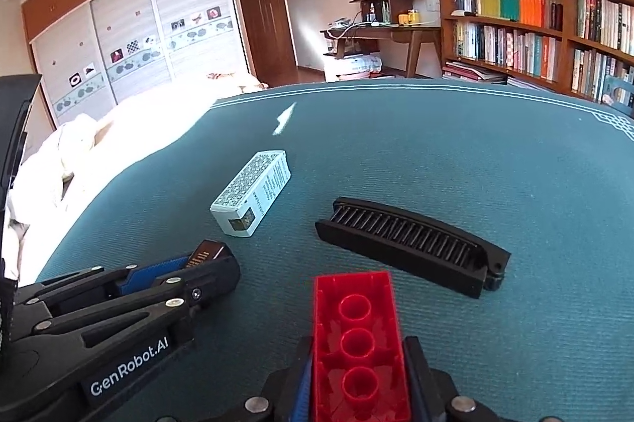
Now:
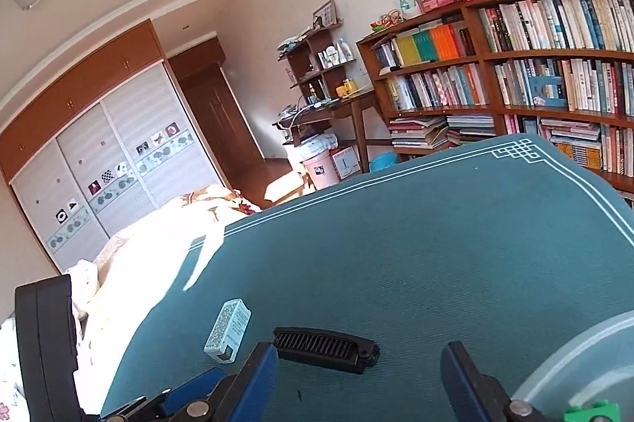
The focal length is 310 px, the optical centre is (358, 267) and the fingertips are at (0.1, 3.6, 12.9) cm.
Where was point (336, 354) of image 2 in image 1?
[446, 256]
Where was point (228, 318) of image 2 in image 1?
[261, 171]
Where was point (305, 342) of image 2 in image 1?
[390, 228]
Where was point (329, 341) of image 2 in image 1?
[435, 237]
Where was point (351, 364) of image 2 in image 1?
[472, 278]
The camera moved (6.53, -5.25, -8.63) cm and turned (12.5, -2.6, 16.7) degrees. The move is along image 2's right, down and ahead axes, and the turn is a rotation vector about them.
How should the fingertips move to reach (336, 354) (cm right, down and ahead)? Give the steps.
Same point in image 1: (446, 256)
Lens distortion: small
Without the rotation = (446, 256) rotated by (-12.5, 2.6, -16.7) degrees = (465, 296)
Disparity in x = 465 - 336 = 129 px
Pixels from centre = 465 - 358 = 107 px
Depth = (focal length × move right - pixels from centre × move ahead) / disparity = (310 × 6.53 - 107 × (-8.63)) / 129 = (2024.3 - (-923.41)) / 129 = 2947.71 / 129 = 22.9 cm
Right of the camera = (x - centre x) × depth / focal length = (336 - 358) × 22.9 / 310 = -1.6 cm
Down from the camera = (y - centre y) × depth / focal length = (354 - 267) × 22.9 / 310 = 6.4 cm
From the fingertips = (right, down, depth) - fingertips = (-1.6, 6.4, 22.9) - (0.1, 3.6, 12.9) = (-1.7, 2.8, 10.0) cm
Between the fingers? no
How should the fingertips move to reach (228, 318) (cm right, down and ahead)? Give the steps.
Same point in image 1: (261, 171)
Lens distortion: too large to triangulate
Depth by eye ≈ 28.7 cm
Right of the camera ≈ -13.0 cm
Down from the camera ≈ 5.0 cm
From the fingertips = (right, down, depth) - fingertips = (-13.0, 5.0, 28.7) - (0.1, 3.6, 12.9) = (-13.1, 1.4, 15.8) cm
Between the fingers? no
